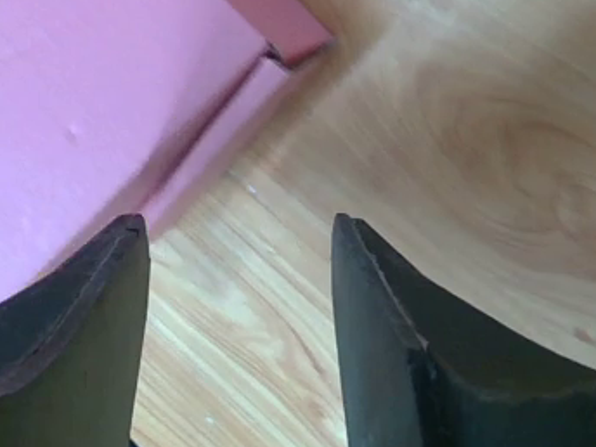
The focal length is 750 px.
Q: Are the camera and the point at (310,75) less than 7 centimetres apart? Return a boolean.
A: False
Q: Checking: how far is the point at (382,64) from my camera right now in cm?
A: 15.1 centimetres.
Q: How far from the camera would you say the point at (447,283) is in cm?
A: 16.7 centimetres.
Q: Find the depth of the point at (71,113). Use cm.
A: 14.6 centimetres.
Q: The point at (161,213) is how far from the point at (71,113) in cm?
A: 3.1 centimetres.
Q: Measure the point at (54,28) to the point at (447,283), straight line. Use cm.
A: 9.9 centimetres.
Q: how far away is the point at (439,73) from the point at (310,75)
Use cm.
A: 2.8 centimetres.
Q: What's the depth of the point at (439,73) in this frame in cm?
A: 14.6 centimetres.
